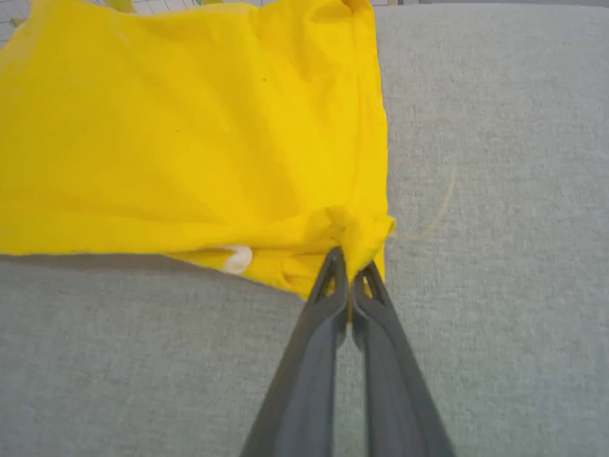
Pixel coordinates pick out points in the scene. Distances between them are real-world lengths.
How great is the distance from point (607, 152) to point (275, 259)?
0.643ft

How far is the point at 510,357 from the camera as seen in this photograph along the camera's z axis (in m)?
0.122

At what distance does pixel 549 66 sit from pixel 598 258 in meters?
0.148

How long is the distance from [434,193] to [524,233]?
0.048 metres

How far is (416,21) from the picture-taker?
250 mm

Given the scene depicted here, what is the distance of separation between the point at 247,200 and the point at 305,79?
0.093 m

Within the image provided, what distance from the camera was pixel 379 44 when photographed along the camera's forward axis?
0.238 m

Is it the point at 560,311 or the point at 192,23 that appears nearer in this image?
the point at 560,311

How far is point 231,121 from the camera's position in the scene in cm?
19.2

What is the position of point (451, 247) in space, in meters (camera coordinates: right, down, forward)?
(0.072, 0.010, 0.147)

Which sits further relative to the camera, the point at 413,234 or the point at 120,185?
the point at 120,185

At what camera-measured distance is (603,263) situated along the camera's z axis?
0.131 m

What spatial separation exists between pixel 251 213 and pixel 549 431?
0.525ft

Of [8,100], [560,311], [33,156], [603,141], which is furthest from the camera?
[8,100]

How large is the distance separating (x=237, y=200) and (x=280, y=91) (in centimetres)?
7.6

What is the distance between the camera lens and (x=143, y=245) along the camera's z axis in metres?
0.165

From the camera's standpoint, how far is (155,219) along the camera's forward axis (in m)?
0.175

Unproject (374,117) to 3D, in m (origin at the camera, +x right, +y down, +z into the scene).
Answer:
(0.041, -0.064, 0.177)

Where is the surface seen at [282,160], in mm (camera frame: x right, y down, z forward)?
(-11, -36, 167)

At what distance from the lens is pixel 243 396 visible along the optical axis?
0.134 metres

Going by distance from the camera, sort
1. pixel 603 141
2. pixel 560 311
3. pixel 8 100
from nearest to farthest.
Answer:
1. pixel 560 311
2. pixel 603 141
3. pixel 8 100

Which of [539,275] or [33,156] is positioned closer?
[539,275]

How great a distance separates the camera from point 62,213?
18.8cm
